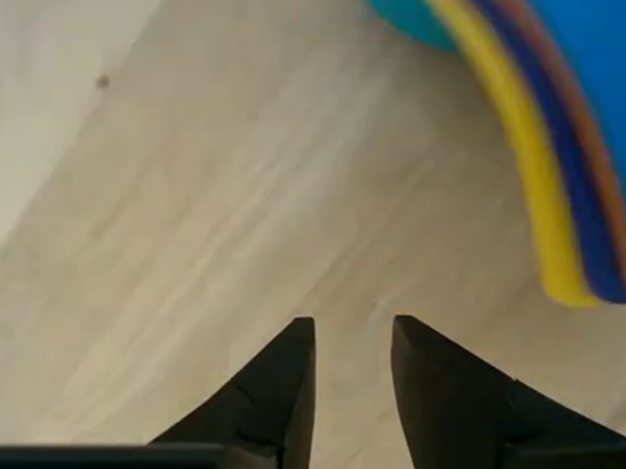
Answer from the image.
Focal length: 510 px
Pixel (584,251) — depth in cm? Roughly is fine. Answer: Approximately 10 centimeters
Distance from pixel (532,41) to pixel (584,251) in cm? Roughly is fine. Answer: Approximately 4 centimeters
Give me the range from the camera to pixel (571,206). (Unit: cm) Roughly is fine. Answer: Approximately 9 centimeters
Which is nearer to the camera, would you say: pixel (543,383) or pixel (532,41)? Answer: Pixel (532,41)
